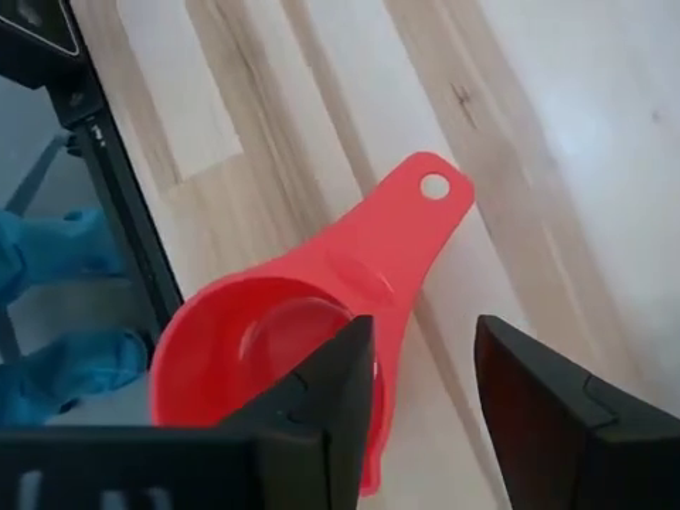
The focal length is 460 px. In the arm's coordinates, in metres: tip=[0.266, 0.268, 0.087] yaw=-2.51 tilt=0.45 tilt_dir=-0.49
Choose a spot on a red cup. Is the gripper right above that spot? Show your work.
Red cup: at (292, 333)
Going straight down, the gripper lands at: (452, 306)
Error right in the picture ≈ -0.065 m
Error up in the picture ≈ -0.012 m
Picture right, in the arm's axes = (cos(yaw), sin(yaw)) = (cos(-2.51), sin(-2.51)) = (-0.807, -0.590)
Picture up, in the arm's axes = (-sin(yaw), cos(yaw)) = (0.590, -0.807)
Move = error right * picture right + error up * picture up = -0.065 * (-0.807, -0.590) + (-0.012) * (0.590, -0.807) = (0.045, 0.048) m
Target = tip + move = (0.266, 0.268) + (0.045, 0.048) = (0.311, 0.316) m
Distance to move = sqrt(0.045^2 + 0.048^2) = 0.066 m
Lined up (within 0.02 m)? 0.066 >= 0.02, so no
